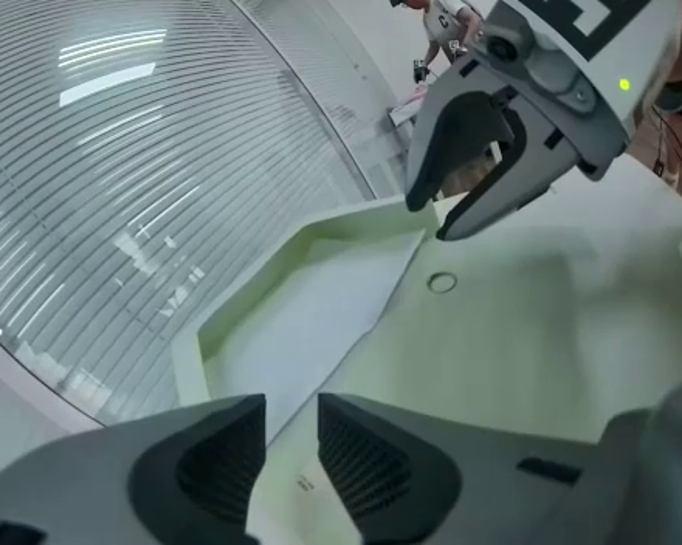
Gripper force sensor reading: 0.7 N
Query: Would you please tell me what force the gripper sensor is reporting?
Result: 0.7 N
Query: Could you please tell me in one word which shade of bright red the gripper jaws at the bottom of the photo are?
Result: Grey
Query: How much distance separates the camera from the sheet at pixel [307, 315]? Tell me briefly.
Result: About 10.0in.
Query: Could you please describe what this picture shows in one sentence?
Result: A wide-angle view shows two grey grippers over a pale surface with a small ring and a shallow, light-coloured tray-like object on it, next to a ribbed, translucent wall, with a person in the background.
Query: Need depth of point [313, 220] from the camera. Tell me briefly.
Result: Roughly 13.1in.
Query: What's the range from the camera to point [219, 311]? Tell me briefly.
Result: Roughly 10.5in from the viewpoint.
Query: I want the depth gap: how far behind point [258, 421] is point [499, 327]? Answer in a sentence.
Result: Point [499, 327] sits 2.9in further back.
